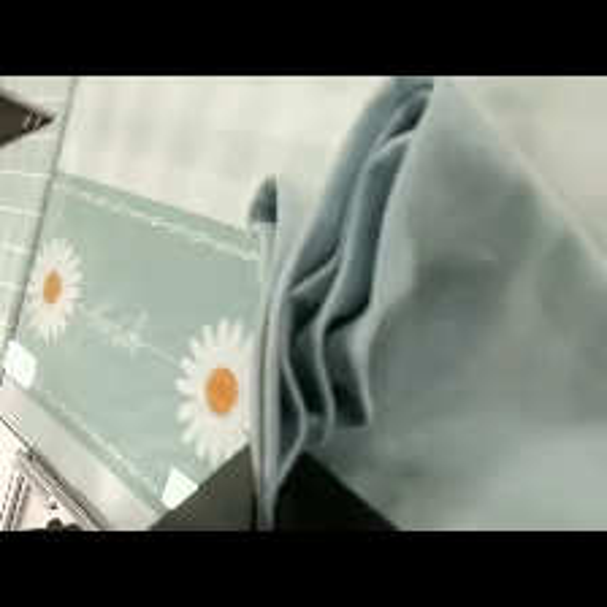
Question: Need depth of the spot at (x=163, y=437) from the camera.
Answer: Approximately 57.5 cm.

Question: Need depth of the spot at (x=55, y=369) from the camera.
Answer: Approximately 72.2 cm.

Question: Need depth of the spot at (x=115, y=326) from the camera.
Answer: Approximately 64.3 cm.

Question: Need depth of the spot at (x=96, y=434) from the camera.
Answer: Approximately 65.4 cm.

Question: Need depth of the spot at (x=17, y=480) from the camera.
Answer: Approximately 75.3 cm.

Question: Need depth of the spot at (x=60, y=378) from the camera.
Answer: Approximately 71.3 cm.

